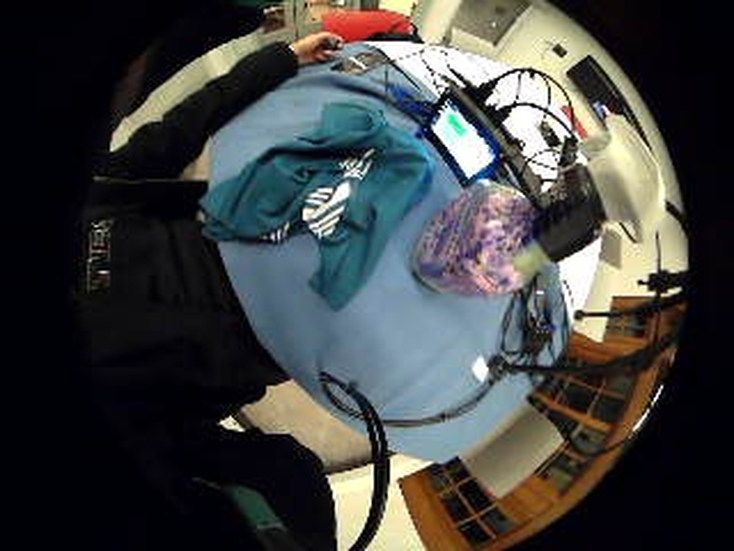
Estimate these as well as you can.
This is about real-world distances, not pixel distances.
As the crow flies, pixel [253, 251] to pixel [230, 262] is 37 mm.
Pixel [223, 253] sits 177 mm from the camera.
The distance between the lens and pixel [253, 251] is 185 mm.
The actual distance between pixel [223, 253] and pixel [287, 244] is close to 92 mm.
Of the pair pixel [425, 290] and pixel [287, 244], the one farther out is pixel [425, 290].
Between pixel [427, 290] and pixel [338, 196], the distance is 166 mm.
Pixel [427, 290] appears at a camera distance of 230 mm.
